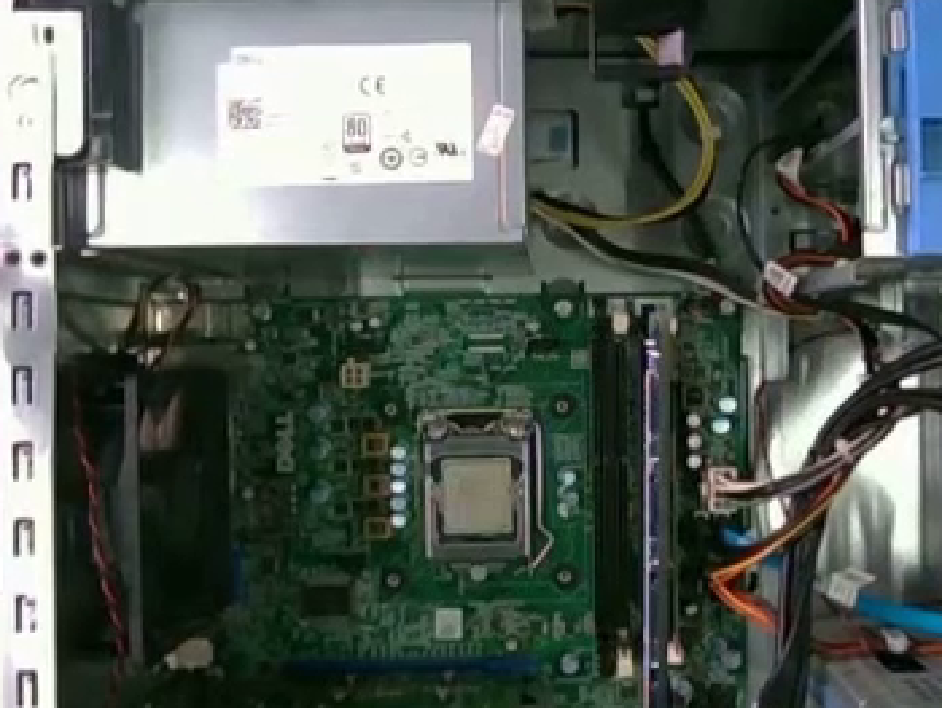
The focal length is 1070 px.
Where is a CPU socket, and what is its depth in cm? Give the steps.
Position in the image: (477, 453)
Opposite edges: (478, 409), (484, 562)
Size in pixels = √((484 − 478)² + (562 − 409)²) = 153 px
Physical size ≈ 6.7 cm
Depth = focal length × physical size ÷ size in pixels = 1070 × 6.7 ÷ 153 = 46.9 cm
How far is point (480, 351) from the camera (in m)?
0.47
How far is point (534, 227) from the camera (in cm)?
48.4
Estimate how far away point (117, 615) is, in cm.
32.4
